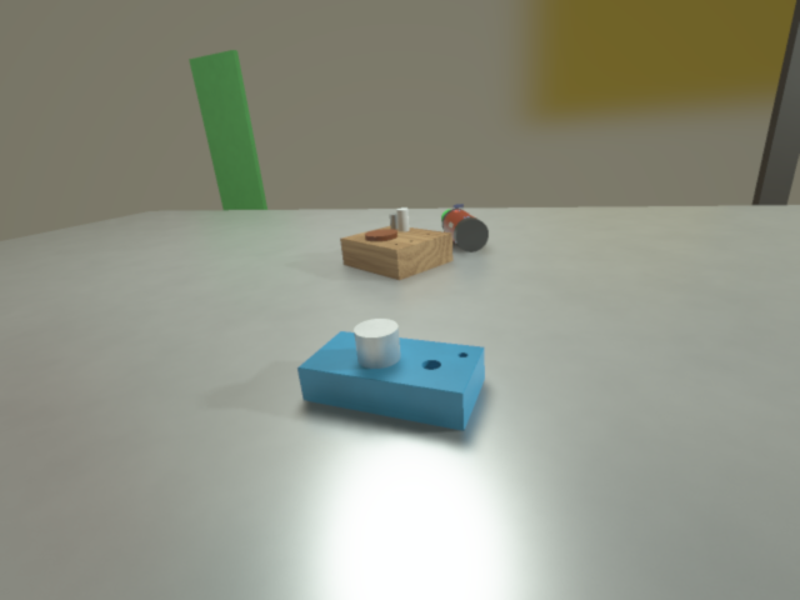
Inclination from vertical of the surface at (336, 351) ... 90 deg
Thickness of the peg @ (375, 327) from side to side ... 3 cm
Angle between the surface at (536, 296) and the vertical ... 90 deg
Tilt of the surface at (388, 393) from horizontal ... 90 deg
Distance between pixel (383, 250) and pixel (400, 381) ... 27 cm
